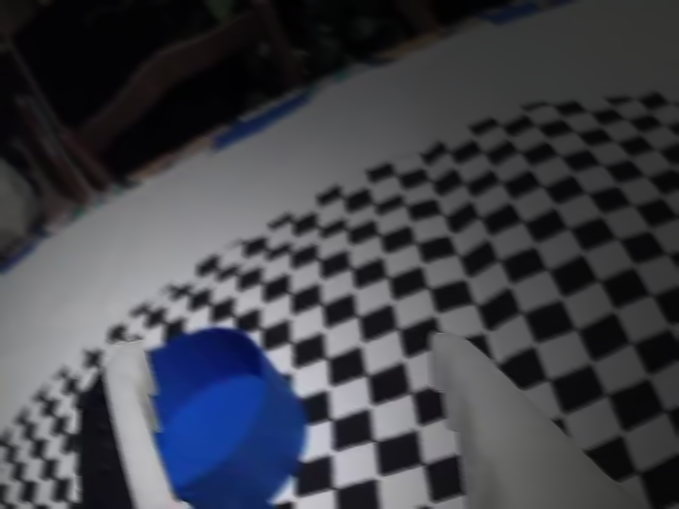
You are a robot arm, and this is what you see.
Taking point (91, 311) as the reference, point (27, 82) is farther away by 0.563 m.
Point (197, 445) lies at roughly 0.280 m from the camera.
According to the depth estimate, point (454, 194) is 0.361 m from the camera.
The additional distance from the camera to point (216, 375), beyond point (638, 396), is 0.099 m.
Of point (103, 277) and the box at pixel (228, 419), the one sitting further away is point (103, 277).
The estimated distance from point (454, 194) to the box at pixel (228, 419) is 0.192 m.
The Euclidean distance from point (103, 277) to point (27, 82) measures 0.845 m.
